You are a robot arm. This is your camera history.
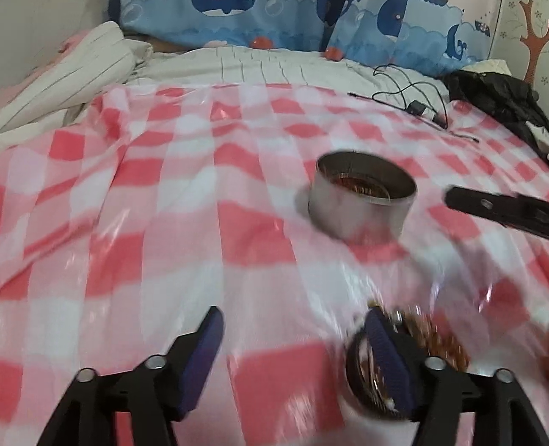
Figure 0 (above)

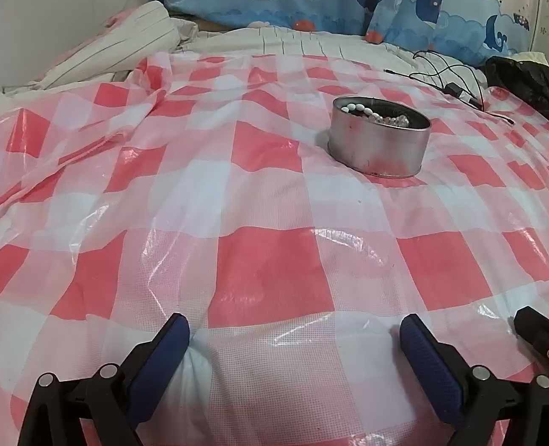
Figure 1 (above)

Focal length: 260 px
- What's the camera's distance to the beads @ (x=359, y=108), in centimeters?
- about 25.2 centimeters
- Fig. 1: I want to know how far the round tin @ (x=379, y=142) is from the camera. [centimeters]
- about 19.5 centimeters
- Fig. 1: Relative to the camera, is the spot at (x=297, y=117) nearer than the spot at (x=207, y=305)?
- no
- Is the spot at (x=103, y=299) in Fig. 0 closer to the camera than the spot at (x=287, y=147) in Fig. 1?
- yes
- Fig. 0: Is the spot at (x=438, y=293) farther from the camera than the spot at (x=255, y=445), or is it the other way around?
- the spot at (x=438, y=293)
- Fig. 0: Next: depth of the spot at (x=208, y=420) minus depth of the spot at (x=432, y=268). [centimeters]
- about -9.3 centimeters
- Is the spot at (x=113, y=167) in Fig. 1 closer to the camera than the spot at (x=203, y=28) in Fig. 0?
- yes
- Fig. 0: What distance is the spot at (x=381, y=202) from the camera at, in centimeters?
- about 19.0 centimeters
